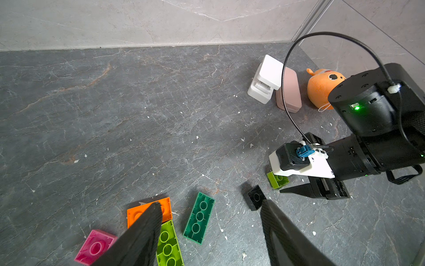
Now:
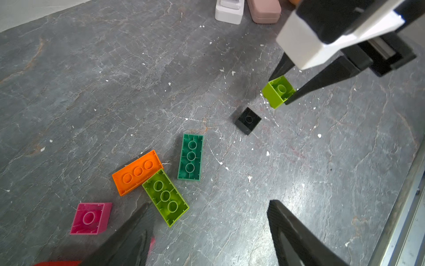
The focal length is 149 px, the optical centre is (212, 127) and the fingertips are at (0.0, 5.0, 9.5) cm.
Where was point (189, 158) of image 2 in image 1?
[197, 218]
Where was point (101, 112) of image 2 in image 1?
[134, 143]
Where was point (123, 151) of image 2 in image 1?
[141, 187]
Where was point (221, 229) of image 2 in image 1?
out of view
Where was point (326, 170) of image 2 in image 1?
out of view
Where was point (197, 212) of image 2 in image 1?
out of view
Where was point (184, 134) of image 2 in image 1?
[198, 191]
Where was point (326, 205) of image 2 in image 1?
out of view
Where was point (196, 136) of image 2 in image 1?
[208, 198]
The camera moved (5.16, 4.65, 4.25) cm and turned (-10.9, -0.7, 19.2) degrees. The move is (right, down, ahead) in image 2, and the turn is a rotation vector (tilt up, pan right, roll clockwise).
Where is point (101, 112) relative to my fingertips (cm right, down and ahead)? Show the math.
Match in image 1: (134, 143)
Lens distortion: small
Without the rotation = (134, 143) rotated by (10.9, 0.7, -19.2) degrees = (142, 139)
Parallax in x = 142 - 101 = 41 px
Pixels from centre = 142 - 212 = -70 px
Depth = (focal length * move right - pixels from centre * move ahead) / parallax = (149 * 5.16 - (-70) * 4.25) / 41 = (768.84 - (-297.5)) / 41 = 1066.34 / 41 = 26.0 cm
Right of the camera = (x - centre x) * depth / focal length = (101 - 212) * 26.0 / 149 = -19.4 cm
Down from the camera = (y - centre y) * depth / focal length = (112 - 127) * 26.0 / 149 = -2.6 cm
From the fingertips = (right, down, depth) - fingertips = (-19.4, -2.6, 26.0) - (0.0, 5.0, 9.5) = (-19.4, -7.6, 16.5) cm
Would the fingertips close on that exact spot? no
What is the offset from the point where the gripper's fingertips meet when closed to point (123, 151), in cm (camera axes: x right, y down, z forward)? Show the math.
Match in image 1: (141, 187)
Lens distortion: small
Without the rotation = (141, 187) rotated by (10.9, 0.7, -19.2) degrees = (165, 174)
Parallax in x = 165 - 123 = 42 px
Pixels from centre = 165 - 212 = -47 px
Depth = (focal length * move right - pixels from centre * move ahead) / parallax = (149 * 5.16 - (-47) * 4.25) / 42 = (768.84 - (-199.75)) / 42 = 968.59 / 42 = 23.1 cm
Right of the camera ≈ -13.8 cm
Down from the camera ≈ 3.5 cm
From the fingertips = (right, down, depth) - fingertips = (-13.8, 3.5, 23.1) - (0.0, 5.0, 9.5) = (-13.8, -1.5, 13.6) cm
Would the fingertips close on that exact spot? no
